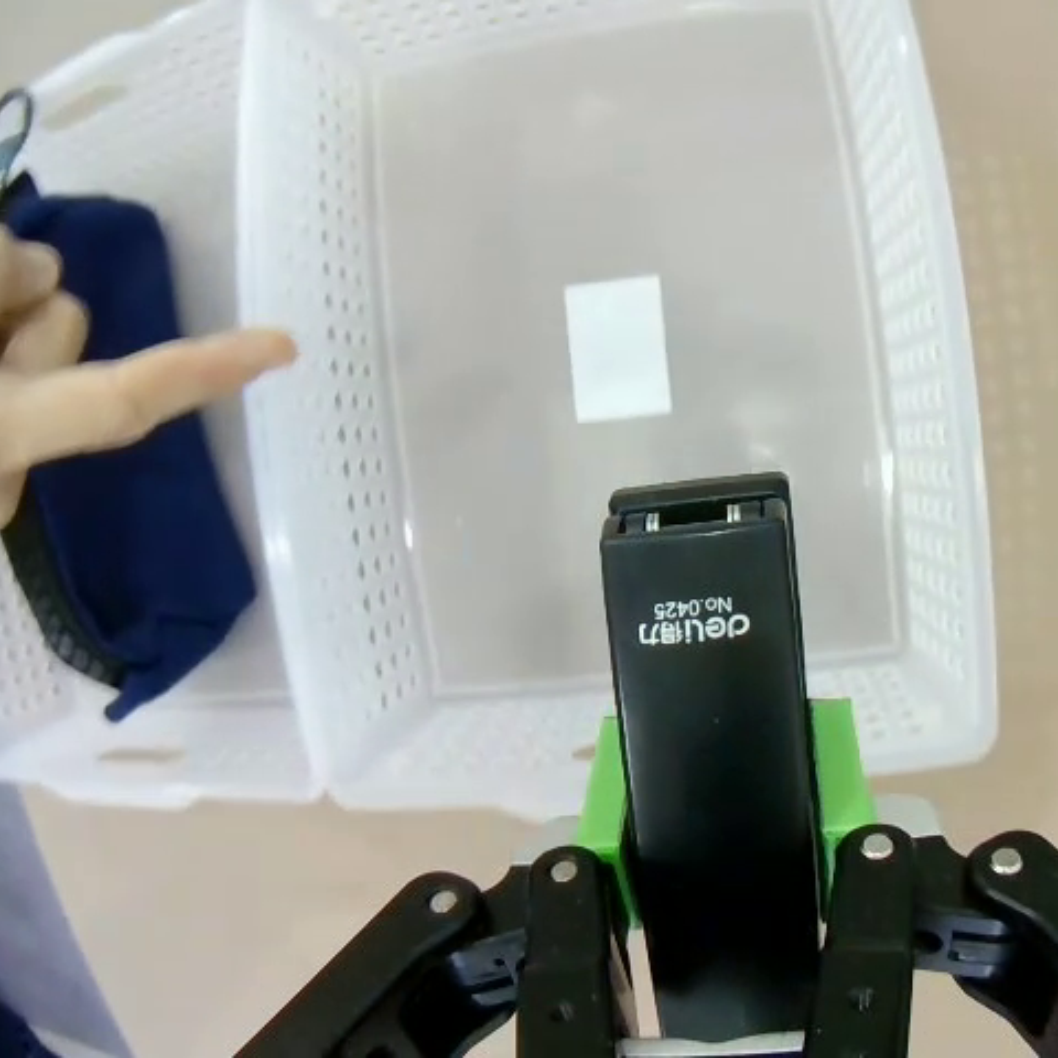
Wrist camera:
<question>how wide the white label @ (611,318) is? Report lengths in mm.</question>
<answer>~35 millimeters.</answer>
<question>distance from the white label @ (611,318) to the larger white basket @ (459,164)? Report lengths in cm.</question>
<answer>~9.0 centimeters.</answer>
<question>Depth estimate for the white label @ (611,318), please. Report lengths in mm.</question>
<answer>~287 millimeters.</answer>
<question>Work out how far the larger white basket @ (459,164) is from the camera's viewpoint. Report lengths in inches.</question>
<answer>~11.2 inches.</answer>
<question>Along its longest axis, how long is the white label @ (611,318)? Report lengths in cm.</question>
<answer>~5.1 centimeters.</answer>
